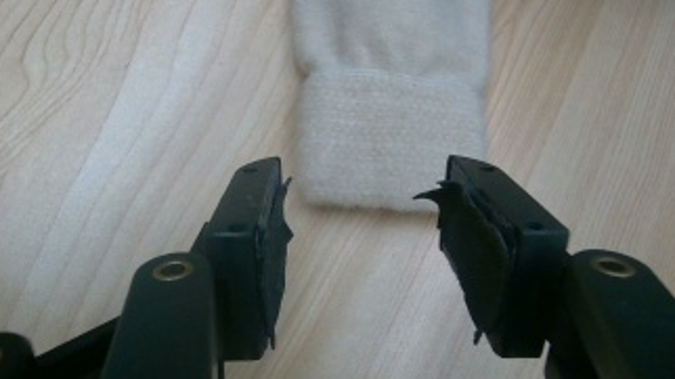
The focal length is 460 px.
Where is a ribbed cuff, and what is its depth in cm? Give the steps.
Pixel: (393, 141)
Opposite edges: (300, 137), (485, 145)
Apparent span = √((485 − 300)² + (145 − 137)²) = 185 px
Actual span ≈ 7.6 cm
Depth = focal length × actual span / apparent span = 460 × 7.6 / 185 = 18.9 cm
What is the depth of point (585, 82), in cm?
21.9
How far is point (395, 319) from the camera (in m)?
0.17
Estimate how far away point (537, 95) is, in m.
0.21
